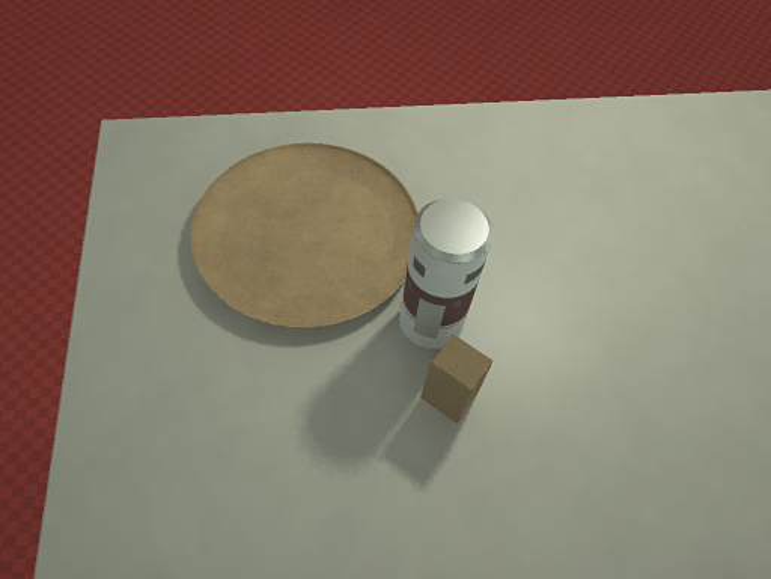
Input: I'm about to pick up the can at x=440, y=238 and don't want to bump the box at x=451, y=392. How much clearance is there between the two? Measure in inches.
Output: about 0.7 inches
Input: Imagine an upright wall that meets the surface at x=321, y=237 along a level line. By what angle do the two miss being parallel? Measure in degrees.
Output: about 90 deg
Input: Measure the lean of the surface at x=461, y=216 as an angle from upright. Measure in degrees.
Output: about 90 deg
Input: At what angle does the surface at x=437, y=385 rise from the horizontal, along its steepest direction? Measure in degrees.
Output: about 90 deg
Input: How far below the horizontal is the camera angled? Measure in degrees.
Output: about 58 deg
